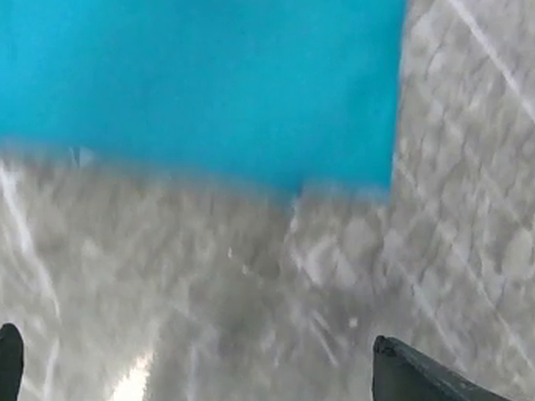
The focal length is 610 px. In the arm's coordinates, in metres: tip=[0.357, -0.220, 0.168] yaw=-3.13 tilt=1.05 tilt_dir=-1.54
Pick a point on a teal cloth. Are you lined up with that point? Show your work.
Teal cloth: pixel (187, 36)
Going straight down, the gripper lands at: (217, 365)
Offset right in the picture ~ -0.017 m
Offset up in the picture ~ 0.166 m
Picture right, in the arm's axes = (cos(yaw), sin(yaw)) = (cos(-3.13), sin(-3.13)) = (-1.000, -0.012)
Picture up, in the arm's axes = (-sin(yaw), cos(yaw)) = (0.012, -1.000)
Move = offset right * picture right + offset up * picture up = -0.017 * (-1.000, -0.012) + 0.166 * (0.012, -1.000) = (0.019, -0.166) m
New position = tip + move = (0.357, -0.220) + (0.019, -0.166) = (0.376, -0.386) m
Length of the move = sqrt(0.019**2 + (-0.166)**2) = 0.167 m
Lined up (within 0.02 m)? 0.167 >= 0.02, so no
